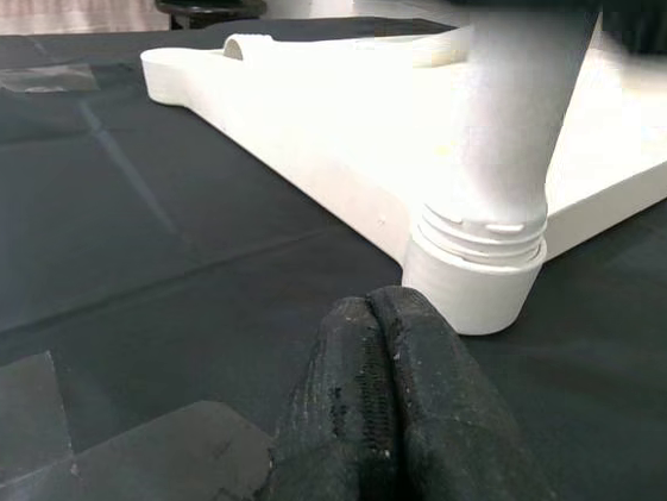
distance camera the spot at (655, 445)
Give it in cm. 18.5
How long would a straight line from the spot at (207, 478) to the spot at (175, 243) be, in cm? 14.5
How much farther from the camera is the spot at (175, 243) than the spot at (508, 308), in cm? 6.0
At what distance from the camera does the spot at (205, 201) appear, in cm? 31.4
Tell me the distance from the viewpoint to the spot at (366, 233). Give it in cm. 28.1
